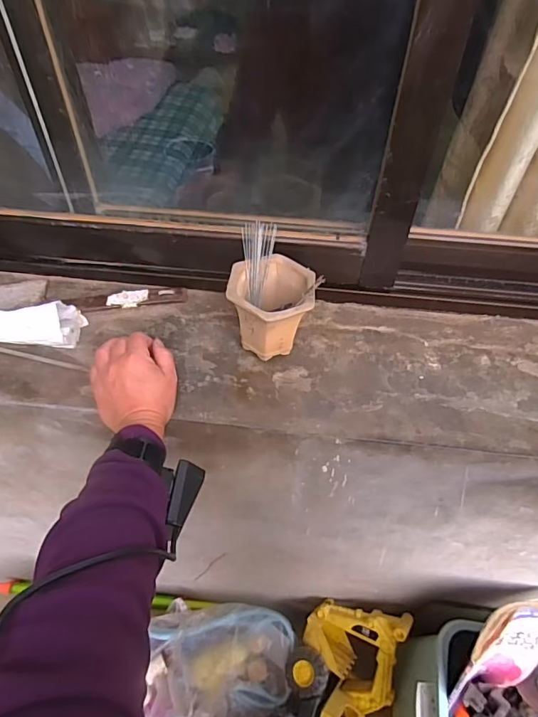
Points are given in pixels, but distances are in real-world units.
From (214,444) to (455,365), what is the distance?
0.985 feet

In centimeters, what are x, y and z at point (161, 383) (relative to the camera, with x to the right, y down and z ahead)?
(-11.0, 2.5, 46.2)

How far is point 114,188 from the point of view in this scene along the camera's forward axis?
1713 millimetres

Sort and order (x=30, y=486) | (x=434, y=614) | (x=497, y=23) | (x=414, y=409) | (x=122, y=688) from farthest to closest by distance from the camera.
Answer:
1. (x=434, y=614)
2. (x=30, y=486)
3. (x=497, y=23)
4. (x=414, y=409)
5. (x=122, y=688)

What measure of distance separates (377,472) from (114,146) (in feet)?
6.150

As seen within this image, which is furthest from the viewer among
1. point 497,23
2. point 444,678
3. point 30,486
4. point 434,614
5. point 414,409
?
point 434,614

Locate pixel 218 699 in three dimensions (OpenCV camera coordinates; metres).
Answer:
(-0.101, 0.676, 0.894)

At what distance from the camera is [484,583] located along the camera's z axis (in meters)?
0.773

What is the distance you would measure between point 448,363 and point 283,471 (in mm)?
237

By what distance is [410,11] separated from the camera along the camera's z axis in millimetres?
372

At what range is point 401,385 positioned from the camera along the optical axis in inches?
20.41

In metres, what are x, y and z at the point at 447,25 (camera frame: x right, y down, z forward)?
(0.146, -0.272, 0.368)

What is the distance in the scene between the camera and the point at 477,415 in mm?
495

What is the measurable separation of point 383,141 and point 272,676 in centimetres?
100.9

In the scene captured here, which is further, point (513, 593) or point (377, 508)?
point (513, 593)

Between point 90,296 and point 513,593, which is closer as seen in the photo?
point 90,296

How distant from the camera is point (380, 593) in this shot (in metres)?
0.866

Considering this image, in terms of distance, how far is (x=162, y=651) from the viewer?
0.941 m

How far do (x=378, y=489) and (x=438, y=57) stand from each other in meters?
0.449

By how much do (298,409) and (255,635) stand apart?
2.324 ft

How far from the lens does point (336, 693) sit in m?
0.899

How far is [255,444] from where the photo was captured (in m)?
0.501

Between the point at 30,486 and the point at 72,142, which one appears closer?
the point at 72,142
